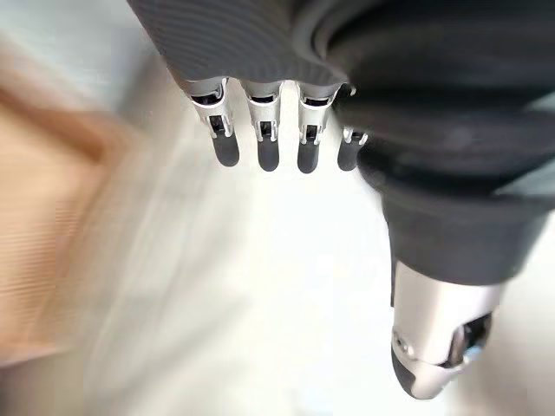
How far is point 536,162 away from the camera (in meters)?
0.051

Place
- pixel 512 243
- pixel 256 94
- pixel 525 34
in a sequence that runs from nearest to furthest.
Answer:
pixel 525 34 → pixel 512 243 → pixel 256 94

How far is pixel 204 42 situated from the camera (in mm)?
71

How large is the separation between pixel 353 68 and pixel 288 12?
0.058 feet

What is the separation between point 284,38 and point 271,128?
110 millimetres

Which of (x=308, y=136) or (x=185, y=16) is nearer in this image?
(x=185, y=16)

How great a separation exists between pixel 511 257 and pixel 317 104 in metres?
0.112

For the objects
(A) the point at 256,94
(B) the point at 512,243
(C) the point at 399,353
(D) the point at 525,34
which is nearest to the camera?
(D) the point at 525,34

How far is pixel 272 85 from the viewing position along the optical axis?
13.4 centimetres

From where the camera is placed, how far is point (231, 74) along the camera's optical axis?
0.083 metres

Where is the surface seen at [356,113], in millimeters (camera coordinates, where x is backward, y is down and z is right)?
(-65, -26, 17)

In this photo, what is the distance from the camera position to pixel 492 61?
4.3cm

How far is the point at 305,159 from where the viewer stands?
0.185 metres

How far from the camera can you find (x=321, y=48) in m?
0.063

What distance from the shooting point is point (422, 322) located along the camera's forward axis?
0.081 meters

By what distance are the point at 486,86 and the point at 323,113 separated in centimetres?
10.8

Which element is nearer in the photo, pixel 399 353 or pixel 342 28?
pixel 342 28

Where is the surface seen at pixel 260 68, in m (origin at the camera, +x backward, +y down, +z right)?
(-0.077, -0.044, -0.007)

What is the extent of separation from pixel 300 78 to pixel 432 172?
4.8cm

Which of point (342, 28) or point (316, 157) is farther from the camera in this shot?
point (316, 157)

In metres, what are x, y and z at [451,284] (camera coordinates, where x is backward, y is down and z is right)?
(-0.070, 0.016, 0.043)

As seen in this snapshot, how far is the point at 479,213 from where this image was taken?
55mm

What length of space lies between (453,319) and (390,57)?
68mm
